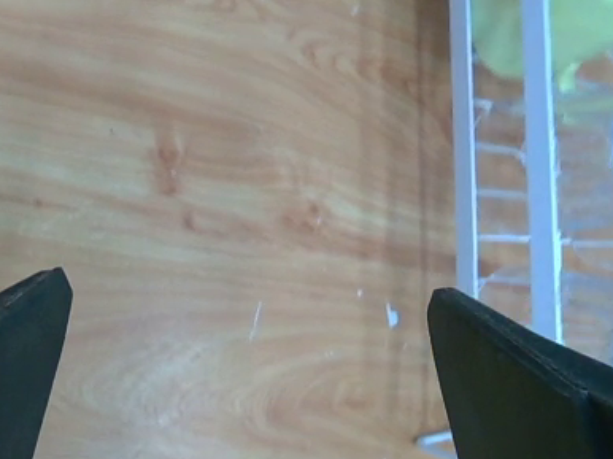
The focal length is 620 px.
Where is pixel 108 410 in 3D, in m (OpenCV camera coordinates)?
(-0.097, 0.089, 0.297)

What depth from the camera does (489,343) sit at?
0.377 ft

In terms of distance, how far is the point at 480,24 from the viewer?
1.179ft

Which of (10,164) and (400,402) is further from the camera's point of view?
(400,402)

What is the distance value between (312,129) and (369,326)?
0.403 feet

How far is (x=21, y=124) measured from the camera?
0.281 metres

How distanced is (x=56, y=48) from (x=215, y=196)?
0.109 meters

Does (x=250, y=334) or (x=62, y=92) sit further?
(x=250, y=334)

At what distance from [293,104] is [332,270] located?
0.328ft

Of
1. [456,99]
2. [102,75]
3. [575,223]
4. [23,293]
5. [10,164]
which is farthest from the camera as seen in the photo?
[456,99]

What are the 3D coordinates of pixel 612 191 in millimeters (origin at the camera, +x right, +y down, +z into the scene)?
(144, -18, 306)

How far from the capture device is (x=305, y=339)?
356 mm

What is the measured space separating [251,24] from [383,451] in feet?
0.866

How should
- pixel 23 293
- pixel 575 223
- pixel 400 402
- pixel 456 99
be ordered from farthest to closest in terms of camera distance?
pixel 400 402, pixel 456 99, pixel 575 223, pixel 23 293

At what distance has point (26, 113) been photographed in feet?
0.927

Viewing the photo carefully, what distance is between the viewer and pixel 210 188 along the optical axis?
1.080 feet

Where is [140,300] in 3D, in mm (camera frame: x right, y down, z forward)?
(-84, 36, 307)

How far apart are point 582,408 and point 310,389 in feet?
0.928

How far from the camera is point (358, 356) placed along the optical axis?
0.375 m

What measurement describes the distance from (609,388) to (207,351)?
10.04 inches

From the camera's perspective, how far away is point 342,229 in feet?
1.225

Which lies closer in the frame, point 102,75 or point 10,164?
point 10,164

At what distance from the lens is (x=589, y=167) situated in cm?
31.0
